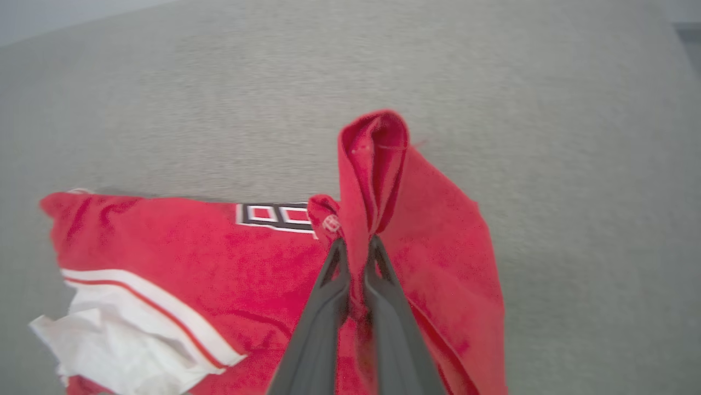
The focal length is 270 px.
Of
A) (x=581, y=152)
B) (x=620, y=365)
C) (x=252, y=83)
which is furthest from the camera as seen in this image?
(x=252, y=83)

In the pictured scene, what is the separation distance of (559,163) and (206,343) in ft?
0.853

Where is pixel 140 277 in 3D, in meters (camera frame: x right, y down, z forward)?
(-0.140, 0.053, 0.178)

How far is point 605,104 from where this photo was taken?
199 mm

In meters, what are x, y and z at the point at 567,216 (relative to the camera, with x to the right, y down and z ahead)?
(0.143, 0.012, 0.175)

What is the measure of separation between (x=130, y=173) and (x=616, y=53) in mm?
431

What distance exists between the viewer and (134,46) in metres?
0.301

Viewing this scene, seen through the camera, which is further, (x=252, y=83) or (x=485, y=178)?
(x=252, y=83)

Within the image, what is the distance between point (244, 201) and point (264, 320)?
0.288 feet

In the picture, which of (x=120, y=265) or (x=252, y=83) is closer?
(x=120, y=265)

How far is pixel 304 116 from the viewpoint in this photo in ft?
0.736

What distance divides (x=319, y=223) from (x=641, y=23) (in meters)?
0.340

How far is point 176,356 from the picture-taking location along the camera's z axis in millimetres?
158

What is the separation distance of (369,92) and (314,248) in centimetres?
13.5

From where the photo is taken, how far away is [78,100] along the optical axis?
281mm

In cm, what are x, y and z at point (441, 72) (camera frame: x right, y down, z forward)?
(7.7, -10.4, 22.4)

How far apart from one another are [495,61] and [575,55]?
0.221 feet

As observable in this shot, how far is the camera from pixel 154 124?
0.808 ft

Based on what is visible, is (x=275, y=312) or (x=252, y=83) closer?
(x=275, y=312)

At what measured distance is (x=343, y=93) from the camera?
0.228 metres

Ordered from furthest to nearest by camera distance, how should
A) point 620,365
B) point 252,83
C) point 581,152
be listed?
point 252,83
point 581,152
point 620,365

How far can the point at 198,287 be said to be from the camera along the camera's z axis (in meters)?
0.172

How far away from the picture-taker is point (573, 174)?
0.600 feet
